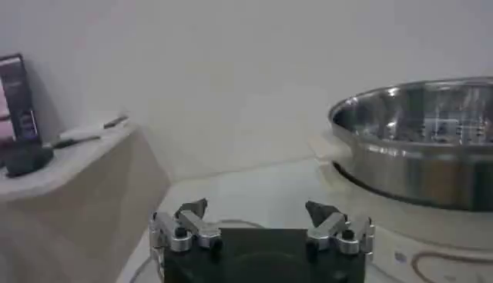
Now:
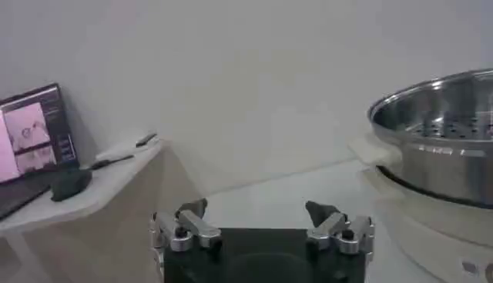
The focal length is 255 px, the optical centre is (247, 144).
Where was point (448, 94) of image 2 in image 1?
[402, 101]
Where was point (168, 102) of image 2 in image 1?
[141, 85]
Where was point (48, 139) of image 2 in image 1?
[7, 113]
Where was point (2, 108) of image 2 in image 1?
out of view
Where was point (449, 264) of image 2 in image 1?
[385, 254]
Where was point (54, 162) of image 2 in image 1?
[13, 137]
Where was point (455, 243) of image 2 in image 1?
[391, 235]
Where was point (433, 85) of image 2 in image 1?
[389, 92]
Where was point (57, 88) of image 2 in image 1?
[20, 59]
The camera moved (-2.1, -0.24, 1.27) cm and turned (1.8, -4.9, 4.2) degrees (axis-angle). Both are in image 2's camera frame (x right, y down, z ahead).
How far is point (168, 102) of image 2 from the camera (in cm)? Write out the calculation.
Same point in image 1: (141, 85)
Lens distortion: small
Without the rotation = (141, 85) rotated by (-1.8, 4.9, -4.2) degrees = (163, 102)
Parallax in x = 163 - 168 = -5 px, too small to triangulate
Depth by eye ≈ 73.1 cm
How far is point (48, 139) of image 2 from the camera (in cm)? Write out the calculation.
Same point in image 1: (7, 113)
Lens distortion: small
Without the rotation = (7, 113) rotated by (-1.8, 4.9, -4.2) degrees = (44, 139)
Parallax in x = 44 - 48 = -4 px, too small to triangulate
Depth by eye ≈ 74.5 cm
